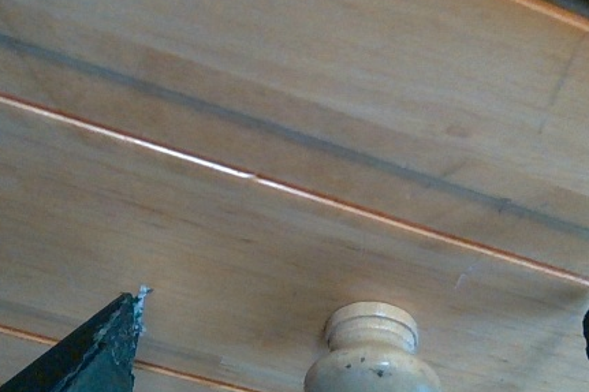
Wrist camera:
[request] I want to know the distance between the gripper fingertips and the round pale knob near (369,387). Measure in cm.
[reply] About 1.4 cm
